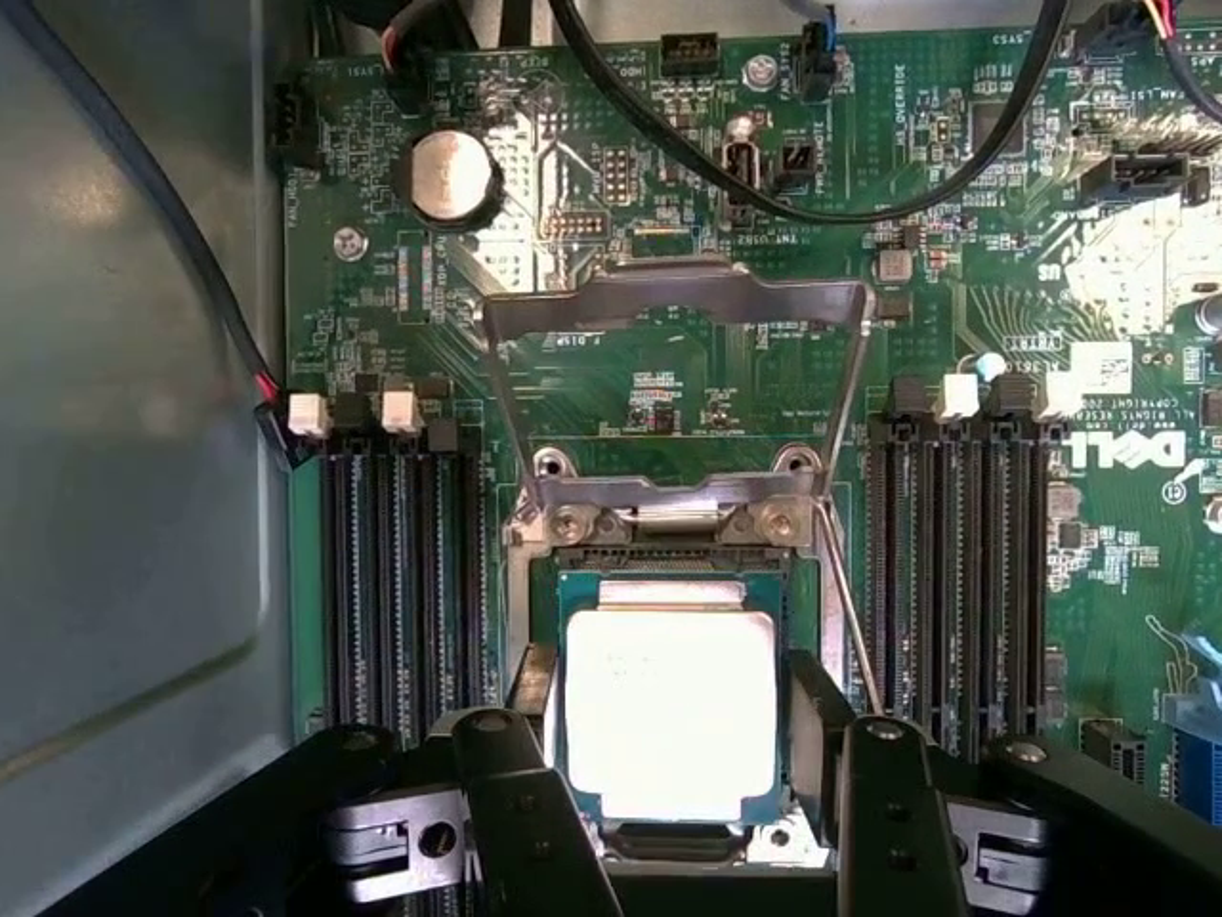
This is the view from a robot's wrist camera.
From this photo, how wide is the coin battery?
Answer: 0.021 m wide.
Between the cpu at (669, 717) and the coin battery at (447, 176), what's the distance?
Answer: Close to 0.126 m.
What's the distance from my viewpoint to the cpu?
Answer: Close to 0.141 m.
